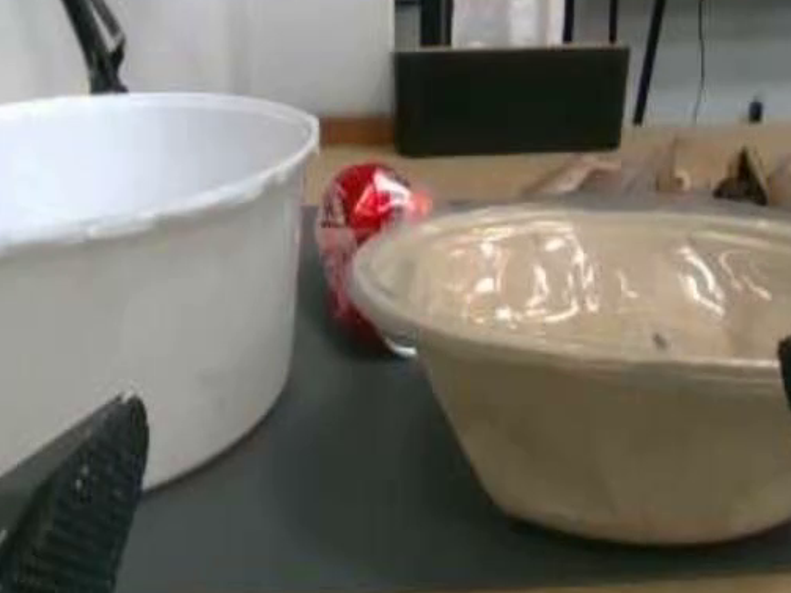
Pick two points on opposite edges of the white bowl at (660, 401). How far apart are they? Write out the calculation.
Real size ≈ 13.0 cm
Endpoints: (659, 541), (662, 209)
Apparent size = sqrt((662 - 659)^2 + (541 - 209)^2) = 332 px
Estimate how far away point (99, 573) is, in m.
0.10
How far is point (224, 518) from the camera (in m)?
0.28
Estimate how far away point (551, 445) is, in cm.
24.3
